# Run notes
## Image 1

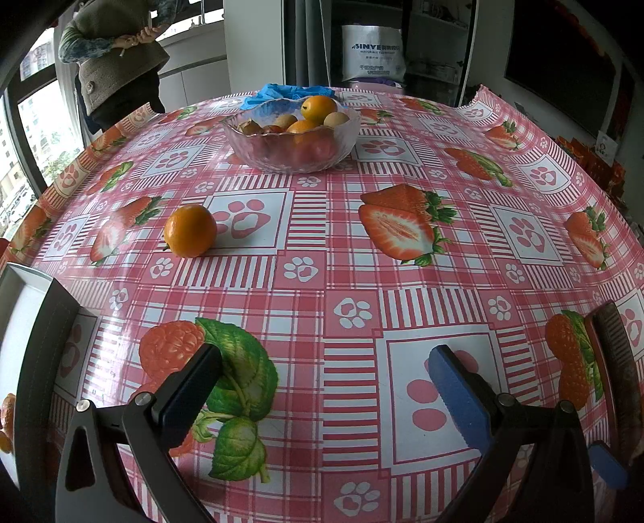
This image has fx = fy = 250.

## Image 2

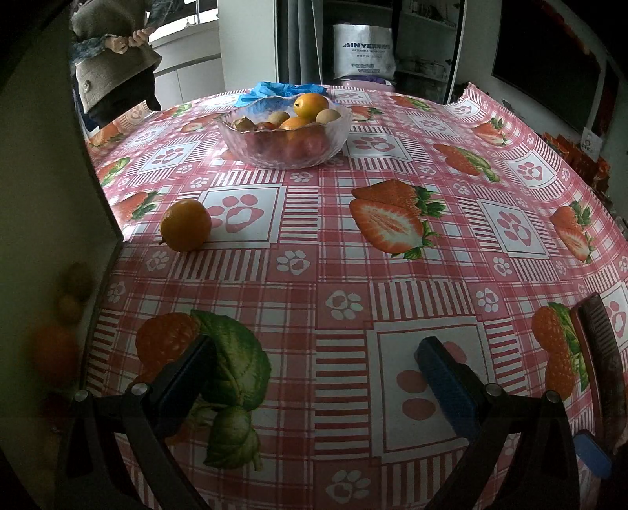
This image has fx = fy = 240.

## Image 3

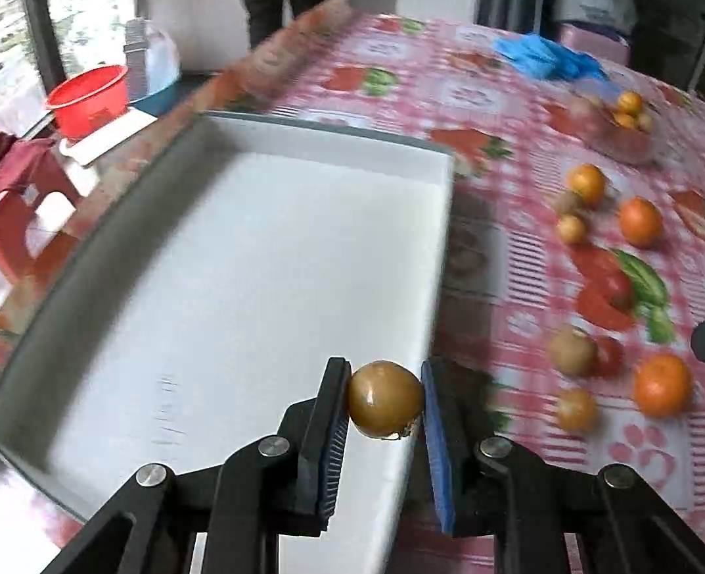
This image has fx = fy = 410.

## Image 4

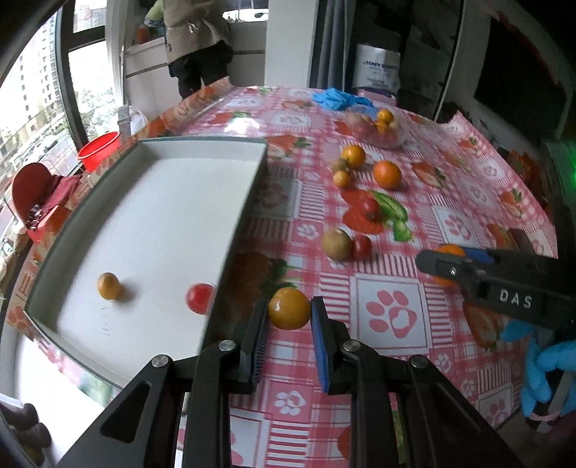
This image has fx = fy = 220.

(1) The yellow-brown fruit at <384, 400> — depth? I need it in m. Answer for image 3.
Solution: Along the camera's viewing axis, the yellow-brown fruit at <384, 400> is 0.105 m out.
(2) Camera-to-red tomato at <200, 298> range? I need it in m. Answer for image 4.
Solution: The camera sees the red tomato at <200, 298> at a depth of 0.139 m.
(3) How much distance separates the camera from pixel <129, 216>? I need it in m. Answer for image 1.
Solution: Pixel <129, 216> has a depth from the camera of 0.179 m.
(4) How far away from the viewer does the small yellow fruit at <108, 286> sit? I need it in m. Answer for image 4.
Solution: The depth of the small yellow fruit at <108, 286> is 0.132 m.
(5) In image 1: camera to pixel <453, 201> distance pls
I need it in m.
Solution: Pixel <453, 201> sits 0.188 m from the camera.
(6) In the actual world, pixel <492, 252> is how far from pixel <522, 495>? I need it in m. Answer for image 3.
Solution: In the real scene, pixel <492, 252> and pixel <522, 495> are separated by 0.210 m, point to point.
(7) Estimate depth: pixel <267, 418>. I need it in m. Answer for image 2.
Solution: The z-distance from the camera to pixel <267, 418> is 0.092 m.
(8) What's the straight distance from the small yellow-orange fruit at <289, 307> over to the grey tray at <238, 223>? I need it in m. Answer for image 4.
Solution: The 3D distance between the small yellow-orange fruit at <289, 307> and the grey tray at <238, 223> comes to 0.088 m.
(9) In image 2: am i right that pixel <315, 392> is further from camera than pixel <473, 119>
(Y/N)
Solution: N
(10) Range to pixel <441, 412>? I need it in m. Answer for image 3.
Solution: The depth at pixel <441, 412> is 0.093 m.
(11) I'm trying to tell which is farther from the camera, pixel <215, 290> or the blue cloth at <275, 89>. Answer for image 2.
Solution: Ranking pixel <215, 290> and the blue cloth at <275, 89> by depth, the farther comes out as the blue cloth at <275, 89>.
